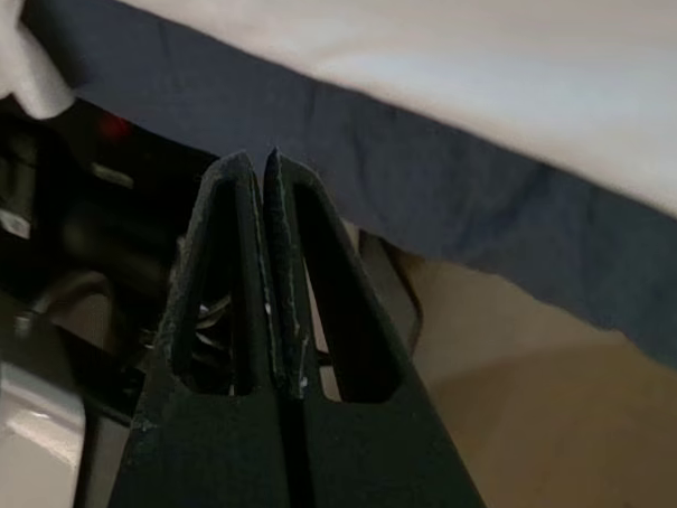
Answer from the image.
### Depth to the point at (34, 454), please.
(A) 22.0 in
(B) 13.6 in
B

### If I'm looking through this camera, how far away is the point at (562, 282)?
(A) 10.4 in
(B) 4.8 in
A

### From the point at (618, 166), how far is the point at (560, 82)?
(A) 1.0 in
(B) 2.0 in
(C) 4.0 in
(D) 7.8 in
A

### How far back from the lens is the point at (618, 166)?
(A) 4.5 in
(B) 7.9 in
(C) 2.6 in
(D) 1.5 in
B

### Is the point at (376, 172) at less than 20 in from the camera?
(A) No
(B) Yes
B

### What's farther from the viewpoint: the point at (519, 73) or the point at (45, 401)?
(A) the point at (519, 73)
(B) the point at (45, 401)
B

### How far is the point at (562, 282) to the point at (34, 454)?
(A) 19.6 in
(B) 5.2 in
(C) 10.1 in
C

### I want to know how far the point at (560, 82) is from the camera.
(A) 7.7 in
(B) 13.5 in
A

